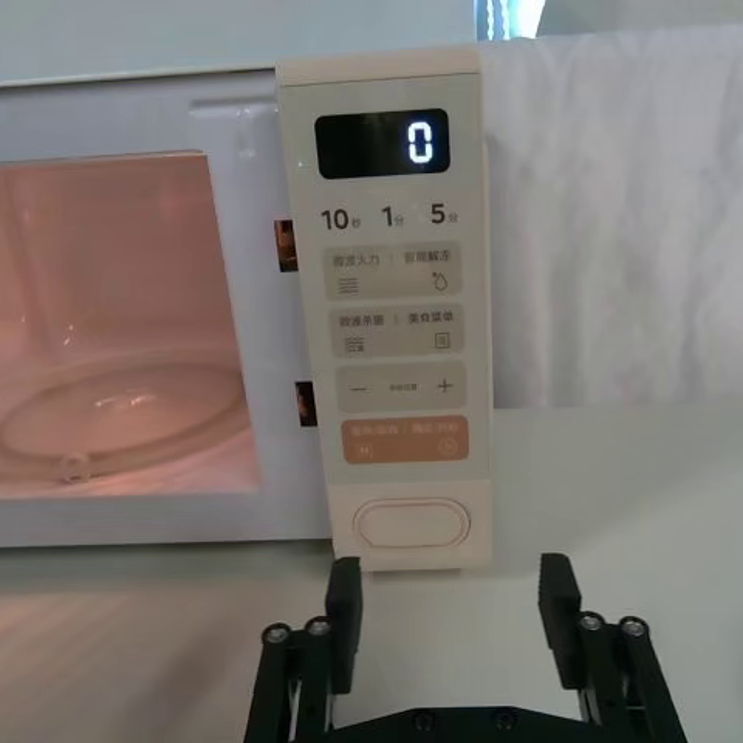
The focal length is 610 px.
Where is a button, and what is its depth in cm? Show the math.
Location: (414, 522)
Edges: (353, 525), (469, 521)
Apparent span = √((469 - 353)² + (525 - 521)²) = 116 px
Actual span ≈ 5.7 cm
Depth = focal length × actual span / apparent span = 610 × 5.7 / 116 = 30.0 cm
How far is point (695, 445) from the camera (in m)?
0.446
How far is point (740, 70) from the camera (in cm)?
50.9
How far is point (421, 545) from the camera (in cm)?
30.6
